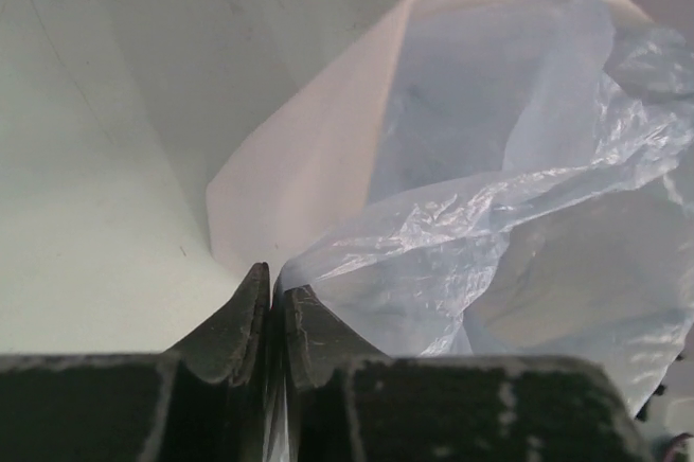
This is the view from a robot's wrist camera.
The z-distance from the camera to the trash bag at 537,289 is 260mm.
